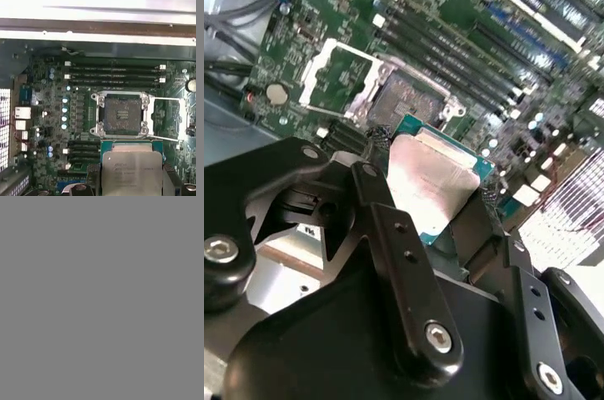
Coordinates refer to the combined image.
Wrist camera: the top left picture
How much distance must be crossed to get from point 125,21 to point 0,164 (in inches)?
9.69

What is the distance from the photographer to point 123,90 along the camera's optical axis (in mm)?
341

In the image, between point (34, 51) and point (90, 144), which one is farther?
point (90, 144)

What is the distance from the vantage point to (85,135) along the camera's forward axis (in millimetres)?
348

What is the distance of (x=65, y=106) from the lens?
34.8cm

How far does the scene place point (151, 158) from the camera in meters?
0.151

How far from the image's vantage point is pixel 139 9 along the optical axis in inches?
14.14

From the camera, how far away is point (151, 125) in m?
0.328

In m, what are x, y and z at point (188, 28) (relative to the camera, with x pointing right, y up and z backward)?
(0.084, 0.065, -0.187)

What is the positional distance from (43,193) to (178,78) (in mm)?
286

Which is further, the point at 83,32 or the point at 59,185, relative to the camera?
the point at 59,185

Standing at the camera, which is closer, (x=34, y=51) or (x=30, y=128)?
(x=34, y=51)

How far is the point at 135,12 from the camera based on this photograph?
36.0 cm

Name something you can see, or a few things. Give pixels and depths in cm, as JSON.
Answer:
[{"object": "cpu", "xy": [132, 179], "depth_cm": 15.1}]

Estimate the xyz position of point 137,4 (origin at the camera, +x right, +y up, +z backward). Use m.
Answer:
(0.069, 0.163, -0.359)

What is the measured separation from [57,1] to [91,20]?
0.210 meters

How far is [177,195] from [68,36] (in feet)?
0.506

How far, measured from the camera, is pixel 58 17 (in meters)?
0.195
